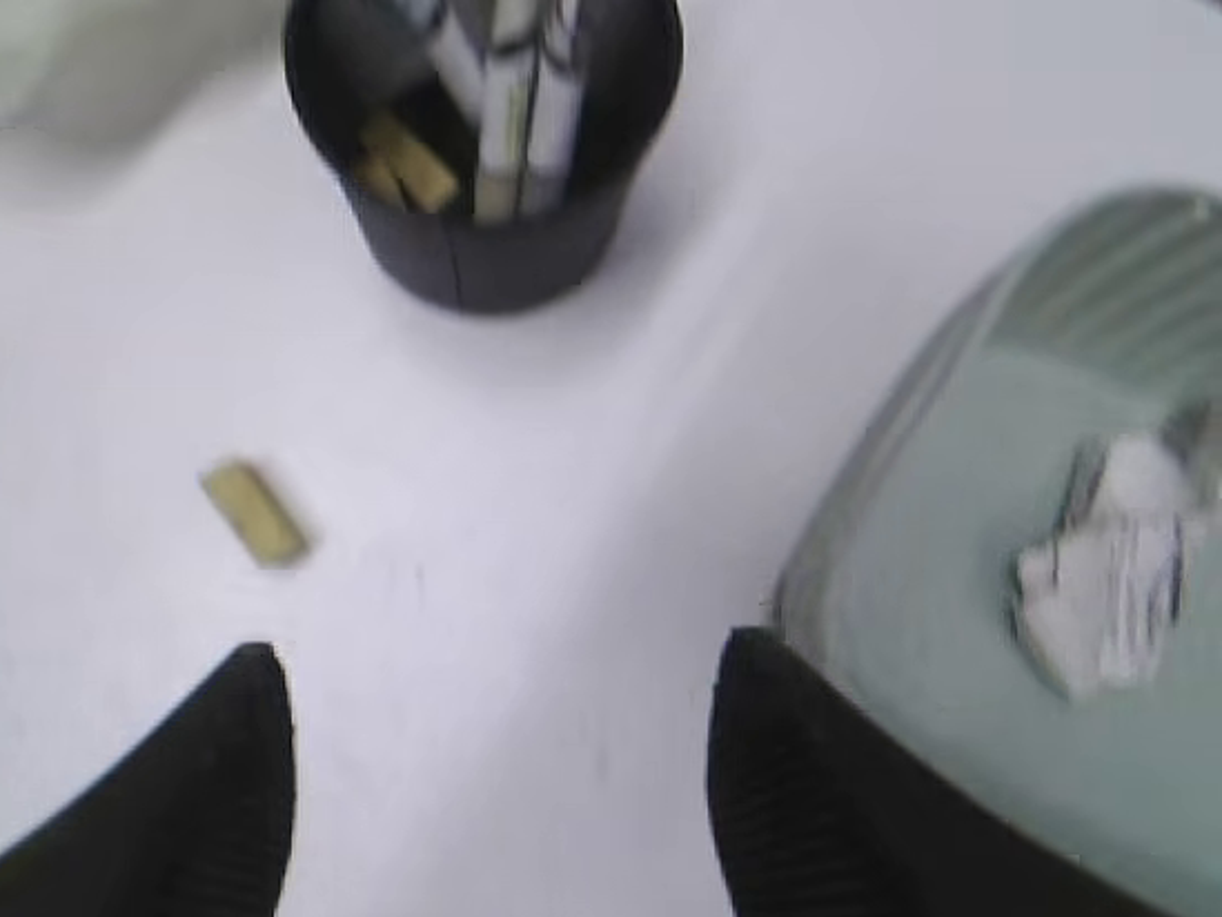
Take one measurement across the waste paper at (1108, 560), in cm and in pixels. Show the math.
Actual size ≈ 7.5 cm
Edge pixels: (1067, 693), (1149, 434)
Apparent size = √((1149 - 1067)² + (693 - 434)²) = 272 px
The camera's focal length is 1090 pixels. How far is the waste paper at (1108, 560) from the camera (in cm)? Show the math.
Depth = focal length · actual size / apparent size = 1090 · 7.5 / 272 = 30.1 cm
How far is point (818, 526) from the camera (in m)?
0.28
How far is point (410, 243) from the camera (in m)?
0.25
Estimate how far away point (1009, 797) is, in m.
0.31
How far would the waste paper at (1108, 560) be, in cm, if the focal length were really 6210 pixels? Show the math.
Depth = focal length · actual size / apparent size = 6210 · 7.5 / 272 = 171.2 cm
